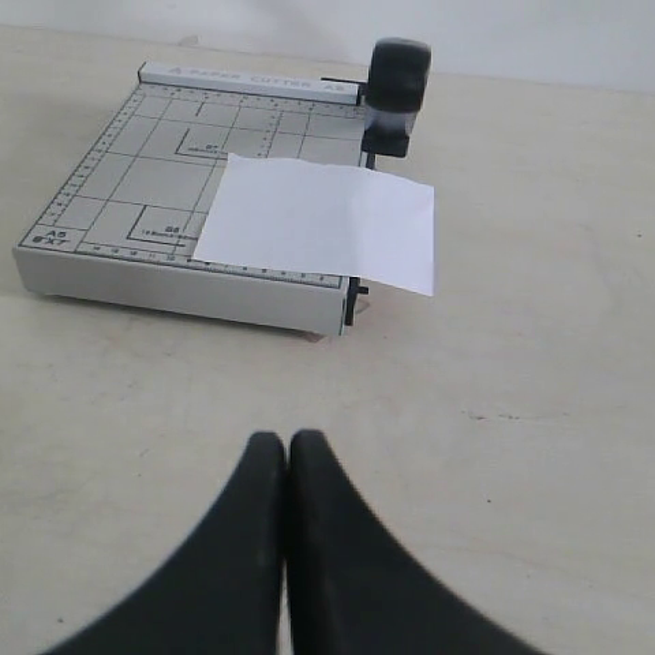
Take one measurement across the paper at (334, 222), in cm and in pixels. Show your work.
Actual size: about 12.9 cm
Edges: (213, 204), (433, 237)
Size in the image = sqrt((433 - 213)^2 + (237 - 204)^2) = 222 px
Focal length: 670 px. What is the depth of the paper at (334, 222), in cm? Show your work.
Depth = focal length * actual size / size in the image = 670 * 12.9 / 222 = 38.9 cm
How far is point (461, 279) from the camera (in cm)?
40.7
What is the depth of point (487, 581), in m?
0.271
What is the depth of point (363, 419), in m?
0.328
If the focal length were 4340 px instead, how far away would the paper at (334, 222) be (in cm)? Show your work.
Depth = focal length * actual size / size in the image = 4340 * 12.9 / 222 = 252.2 cm
